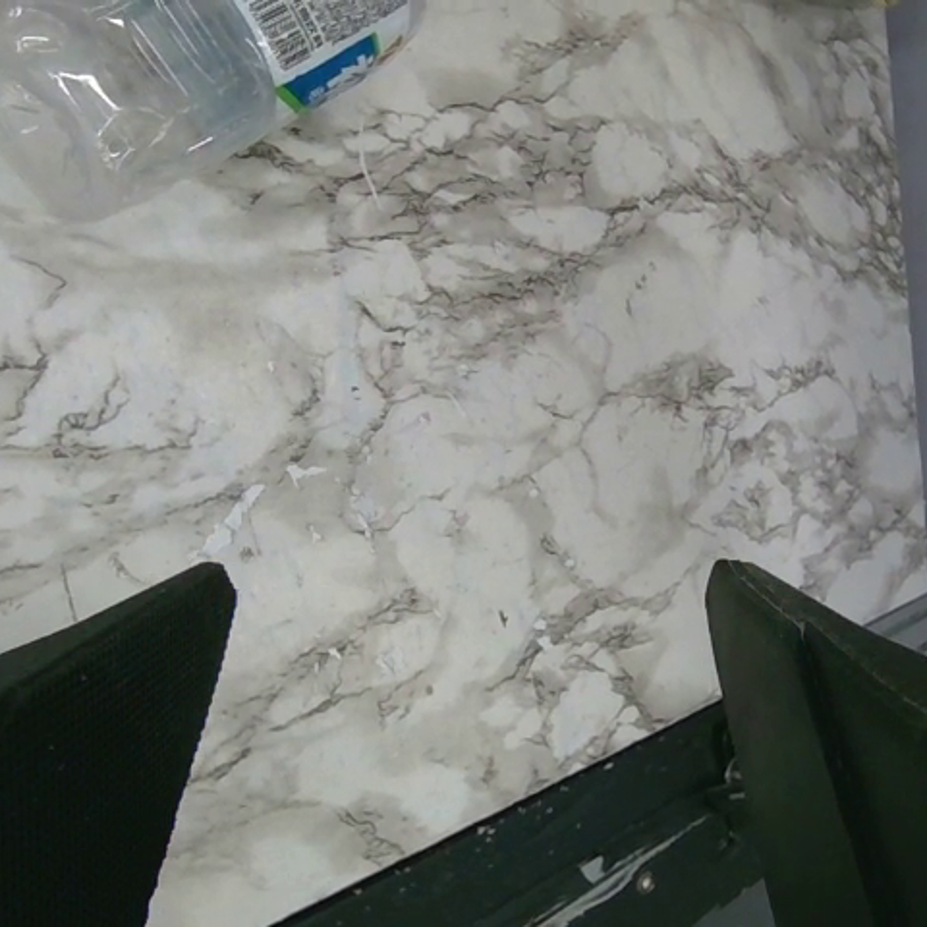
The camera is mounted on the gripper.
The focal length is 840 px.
10 cm forward along the gripper axis — would that still leave it short of the blue label?
Yes

Estimate depth: the bottle. In centimeters, please. Just the number.
26.7

Looking at the image, how far left or right of the fingertips is the bottle, in centimeters?
11.5 left

Say whether the arm needs to shift left or right to align with the blue label.
left

